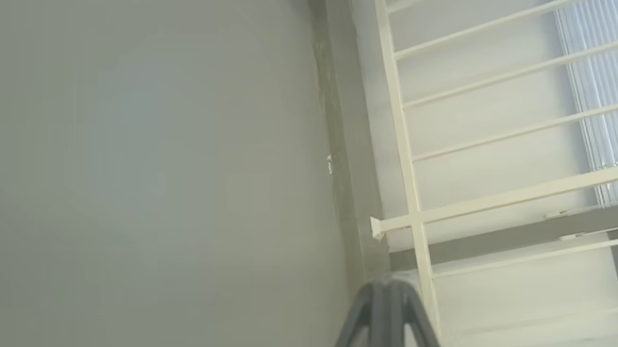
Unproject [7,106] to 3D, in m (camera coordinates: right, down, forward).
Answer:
(-0.367, -0.081, 0.647)

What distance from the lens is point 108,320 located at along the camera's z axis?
0.665 meters

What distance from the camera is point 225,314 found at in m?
0.853

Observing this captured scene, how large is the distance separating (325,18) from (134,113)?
2.925 feet

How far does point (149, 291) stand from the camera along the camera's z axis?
73.8 cm

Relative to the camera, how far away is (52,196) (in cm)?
65.7

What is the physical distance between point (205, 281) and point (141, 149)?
244mm

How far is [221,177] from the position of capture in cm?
96.4

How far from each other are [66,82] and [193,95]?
0.865 feet

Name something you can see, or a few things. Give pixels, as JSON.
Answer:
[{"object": "white railing", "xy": [530, 120]}]

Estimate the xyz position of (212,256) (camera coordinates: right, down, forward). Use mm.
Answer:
(-170, 152, 878)

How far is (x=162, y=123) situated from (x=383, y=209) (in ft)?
2.462

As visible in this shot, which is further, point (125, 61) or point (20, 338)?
point (125, 61)

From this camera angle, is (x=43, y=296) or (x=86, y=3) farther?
(x=86, y=3)

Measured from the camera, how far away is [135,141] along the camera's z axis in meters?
0.806

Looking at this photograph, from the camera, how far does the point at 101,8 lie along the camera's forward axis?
32.94 inches

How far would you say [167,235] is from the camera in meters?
0.800

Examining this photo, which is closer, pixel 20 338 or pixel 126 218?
pixel 20 338
